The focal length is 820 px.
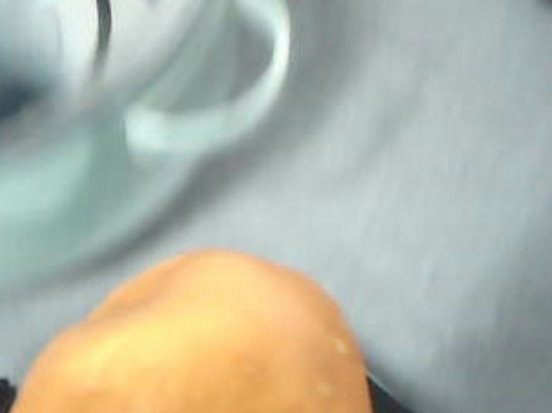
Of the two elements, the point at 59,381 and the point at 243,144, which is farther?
the point at 243,144

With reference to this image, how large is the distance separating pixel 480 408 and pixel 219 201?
5.65 inches

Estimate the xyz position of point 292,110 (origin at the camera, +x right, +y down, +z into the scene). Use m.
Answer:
(0.008, -0.047, 0.403)

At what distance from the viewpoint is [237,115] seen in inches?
10.63

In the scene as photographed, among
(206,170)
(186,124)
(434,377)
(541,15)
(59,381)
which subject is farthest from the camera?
(541,15)

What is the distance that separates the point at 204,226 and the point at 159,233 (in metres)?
0.021

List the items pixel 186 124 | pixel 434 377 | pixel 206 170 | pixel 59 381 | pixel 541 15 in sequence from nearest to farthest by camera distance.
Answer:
pixel 59 381 → pixel 186 124 → pixel 434 377 → pixel 206 170 → pixel 541 15

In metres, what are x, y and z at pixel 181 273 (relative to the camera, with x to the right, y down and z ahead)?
(-0.011, 0.008, 0.095)

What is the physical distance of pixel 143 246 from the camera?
0.376 meters

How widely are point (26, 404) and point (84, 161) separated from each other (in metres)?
0.196

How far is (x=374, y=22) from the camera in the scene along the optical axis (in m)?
0.422

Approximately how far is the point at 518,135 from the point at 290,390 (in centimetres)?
34.2

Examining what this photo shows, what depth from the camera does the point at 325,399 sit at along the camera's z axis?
0.291 feet

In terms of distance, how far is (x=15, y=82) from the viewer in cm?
36.4

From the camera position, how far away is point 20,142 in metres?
0.249

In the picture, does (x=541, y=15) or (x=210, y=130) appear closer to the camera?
(x=210, y=130)

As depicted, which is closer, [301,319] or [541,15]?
[301,319]

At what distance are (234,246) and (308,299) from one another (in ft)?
0.935

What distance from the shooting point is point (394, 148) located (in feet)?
1.310

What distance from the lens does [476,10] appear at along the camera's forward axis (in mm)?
427

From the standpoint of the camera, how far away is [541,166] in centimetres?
40.1

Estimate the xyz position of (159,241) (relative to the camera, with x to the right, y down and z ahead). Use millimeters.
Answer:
(-54, 16, 377)

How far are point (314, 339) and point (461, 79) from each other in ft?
1.125
